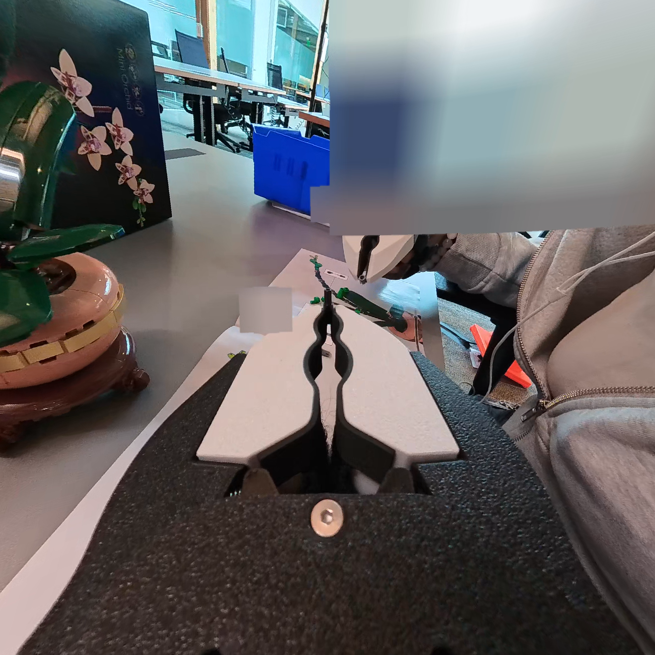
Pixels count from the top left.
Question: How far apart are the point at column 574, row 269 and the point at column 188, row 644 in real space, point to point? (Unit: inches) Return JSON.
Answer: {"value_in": 13.2}

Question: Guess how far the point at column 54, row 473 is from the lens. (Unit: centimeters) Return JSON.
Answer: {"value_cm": 13.5}

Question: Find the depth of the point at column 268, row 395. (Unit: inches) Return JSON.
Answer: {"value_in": 3.2}

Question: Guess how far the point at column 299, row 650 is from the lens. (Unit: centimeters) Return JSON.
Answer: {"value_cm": 3.7}

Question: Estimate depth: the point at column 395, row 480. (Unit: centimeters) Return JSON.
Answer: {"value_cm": 5.8}

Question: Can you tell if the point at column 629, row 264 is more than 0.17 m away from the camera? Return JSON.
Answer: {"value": true}

